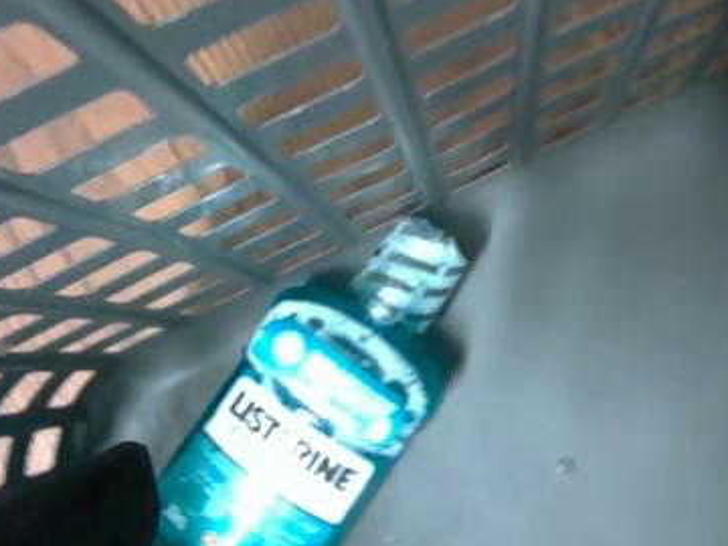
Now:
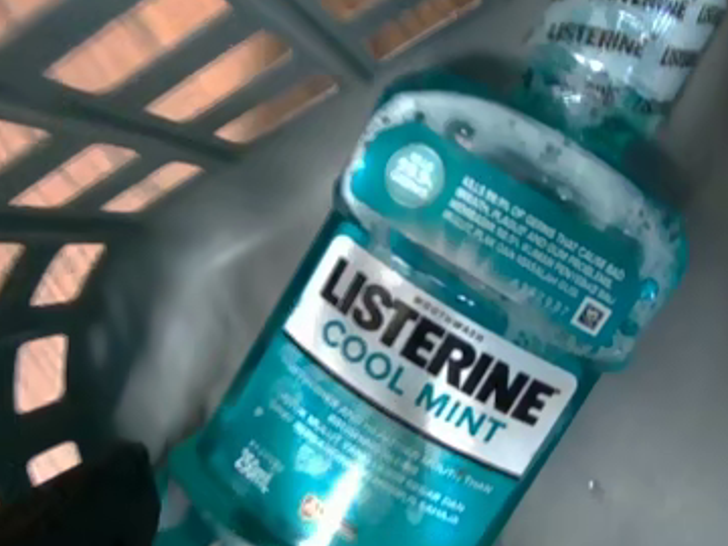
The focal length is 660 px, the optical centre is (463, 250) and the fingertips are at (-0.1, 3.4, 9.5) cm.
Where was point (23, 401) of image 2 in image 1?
[30, 468]
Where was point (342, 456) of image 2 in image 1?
[232, 507]
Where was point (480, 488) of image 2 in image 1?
[312, 530]
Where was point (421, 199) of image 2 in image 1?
[290, 361]
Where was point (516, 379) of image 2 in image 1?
[335, 465]
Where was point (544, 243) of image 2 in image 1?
[355, 389]
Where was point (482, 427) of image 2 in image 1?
[314, 493]
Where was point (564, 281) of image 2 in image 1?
[364, 410]
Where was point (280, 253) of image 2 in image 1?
[205, 383]
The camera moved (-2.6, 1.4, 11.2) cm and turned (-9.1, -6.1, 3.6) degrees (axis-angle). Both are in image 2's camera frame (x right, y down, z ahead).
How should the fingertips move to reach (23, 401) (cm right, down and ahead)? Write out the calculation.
Match in image 1: (30, 468)
Lens distortion: small
With the camera's turn undone = (30, 468) rotated by (9.1, 6.1, -3.6) degrees = (148, 369)
Shift in x = 148 − 23 = 125 px
Pixels from centre = 148 − 463 = -315 px
Depth = (focal length × move right − pixels from centre × move ahead) ÷ shift = (660 × (-2.6) − (-315) × 11.2) ÷ 125 = (-1716 − (-3528)) ÷ 125 = 1812 ÷ 125 = 14.5 cm
Right of the camera ≈ -9.8 cm
Down from the camera ≈ 3.4 cm
From the fingertips = (right, down, depth) − fingertips = (-9.8, 3.4, 14.5) − (-0.1, 3.4, 9.5) = (-9.7, 0.0, 5.0) cm
If I closed now, would that point be between the fingertips? no
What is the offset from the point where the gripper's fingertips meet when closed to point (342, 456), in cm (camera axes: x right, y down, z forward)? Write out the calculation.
Match in image 1: (232, 507)
Lens distortion: small
With the camera's turn undone = (232, 507) rotated by (9.1, 6.1, -3.6) degrees = (329, 398)
Shift in y = 398 − 456 = -58 px
Pixels from centre = 398 − 250 = 148 px
Depth = (focal length × move down − pixels from centre × move ahead) ÷ shift = (660 × 1.4 − 148 × 11.2) ÷ (-58) = (924 − 1657.6) ÷ (-58) = -733.6 ÷ (-58) = 12.6 cm
Right of the camera = (x − centre x) × depth ÷ focal length = (342 − 463) × 12.6 ÷ 660 = -2.3 cm
Down from the camera = (y − centre y) × depth ÷ focal length = (456 − 250) × 12.6 ÷ 660 = 3.9 cm
From the fingertips = (right, down, depth) − fingertips = (-2.3, 3.9, 12.6) − (-0.1, 3.4, 9.5) = (-2.2, 0.5, 3.1) cm
If I closed now, would that point be between the fingertips? no
